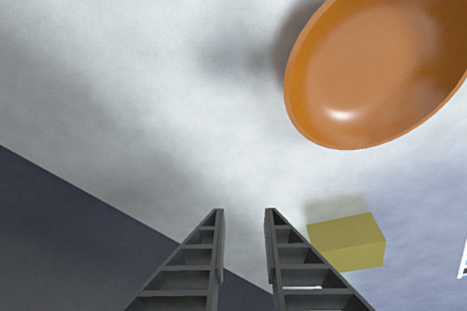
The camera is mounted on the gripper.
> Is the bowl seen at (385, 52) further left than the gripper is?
nope
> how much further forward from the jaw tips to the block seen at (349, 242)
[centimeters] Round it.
6 centimeters more.
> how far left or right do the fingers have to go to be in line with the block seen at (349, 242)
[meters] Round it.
0.11 meters to the right, approximately.
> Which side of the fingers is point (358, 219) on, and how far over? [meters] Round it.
Approximately 0.12 meters to the right.
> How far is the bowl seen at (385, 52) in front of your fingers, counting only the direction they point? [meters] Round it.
I'd say 0.08 meters.
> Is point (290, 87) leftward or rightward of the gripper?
From what I can see, right.
